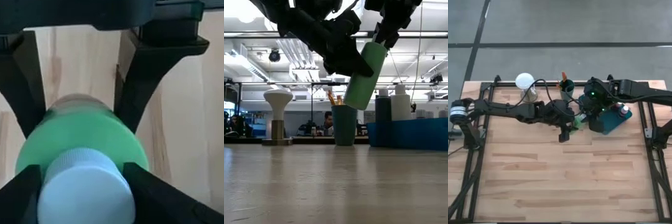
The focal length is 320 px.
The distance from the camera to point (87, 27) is 14.6 inches.
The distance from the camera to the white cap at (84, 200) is 3.5 inches.
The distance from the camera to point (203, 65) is 14.4 inches.
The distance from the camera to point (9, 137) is 12.9 inches.
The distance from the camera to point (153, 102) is 13.8 inches.
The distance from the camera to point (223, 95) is 14.1 inches.
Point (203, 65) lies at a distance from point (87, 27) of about 5.3 inches.
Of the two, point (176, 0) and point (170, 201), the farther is point (176, 0).
